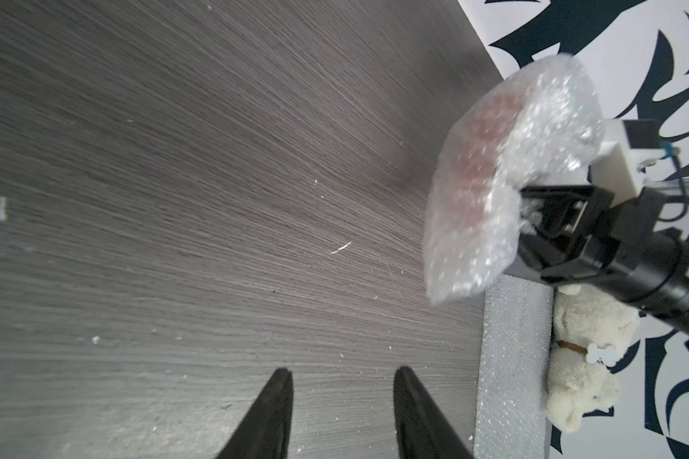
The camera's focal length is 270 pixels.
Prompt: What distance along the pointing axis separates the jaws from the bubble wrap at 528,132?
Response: About 121 millimeters.

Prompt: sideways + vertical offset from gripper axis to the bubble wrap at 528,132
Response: 124 millimeters right, 63 millimeters up.

